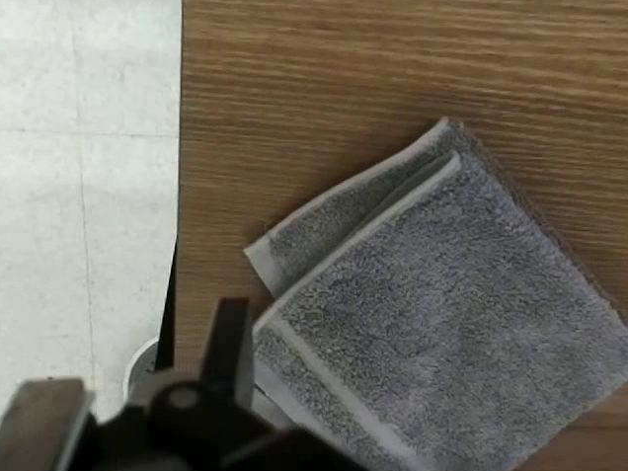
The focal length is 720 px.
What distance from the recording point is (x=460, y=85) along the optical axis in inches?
14.20

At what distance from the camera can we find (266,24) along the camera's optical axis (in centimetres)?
35.5

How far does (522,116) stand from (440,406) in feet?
0.506

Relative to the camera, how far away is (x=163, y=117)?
1.118 meters

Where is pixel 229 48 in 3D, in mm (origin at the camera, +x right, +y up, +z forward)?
(-41, 92, 359)

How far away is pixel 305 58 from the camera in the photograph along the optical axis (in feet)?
1.179

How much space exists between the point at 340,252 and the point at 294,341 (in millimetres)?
51

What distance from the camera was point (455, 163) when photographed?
0.337 m

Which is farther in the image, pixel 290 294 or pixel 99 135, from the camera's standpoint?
pixel 99 135

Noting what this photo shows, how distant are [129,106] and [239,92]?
2.608 feet

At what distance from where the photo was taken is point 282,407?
14.81 inches

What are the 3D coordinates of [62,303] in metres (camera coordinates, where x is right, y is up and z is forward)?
(-0.419, -0.114, 1.220)

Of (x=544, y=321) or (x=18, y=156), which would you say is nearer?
(x=544, y=321)

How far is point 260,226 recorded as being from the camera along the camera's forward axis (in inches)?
15.27

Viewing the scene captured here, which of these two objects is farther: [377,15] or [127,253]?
[127,253]

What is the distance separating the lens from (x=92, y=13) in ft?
3.502

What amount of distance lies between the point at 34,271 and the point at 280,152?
0.942 meters

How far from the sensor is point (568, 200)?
37.8 centimetres

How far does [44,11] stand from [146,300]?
0.472m

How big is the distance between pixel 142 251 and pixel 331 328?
2.868 ft

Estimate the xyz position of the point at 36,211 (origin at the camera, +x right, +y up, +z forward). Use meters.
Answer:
(-0.443, 0.038, 1.168)
